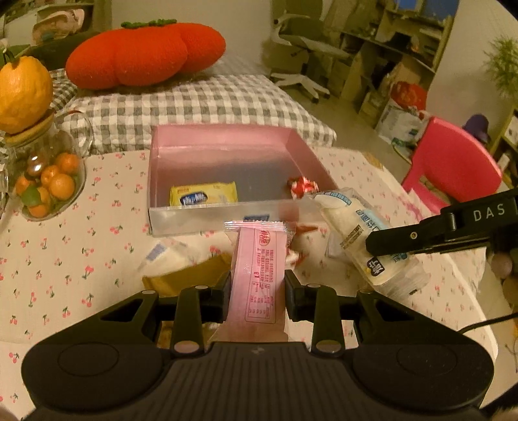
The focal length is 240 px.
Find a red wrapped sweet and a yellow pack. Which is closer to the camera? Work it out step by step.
Red wrapped sweet: at (303, 186), depth: about 33.3 cm
Yellow pack: at (203, 196), depth: about 29.1 cm
Compare the depths: 29.1 < 33.3
Closer to the camera: yellow pack
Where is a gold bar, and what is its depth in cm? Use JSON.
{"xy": [191, 275], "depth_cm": 22.5}
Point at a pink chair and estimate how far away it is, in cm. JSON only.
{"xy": [453, 165], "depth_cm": 47.9}
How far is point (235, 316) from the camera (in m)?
0.122
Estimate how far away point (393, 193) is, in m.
0.451
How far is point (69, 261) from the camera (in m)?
0.218
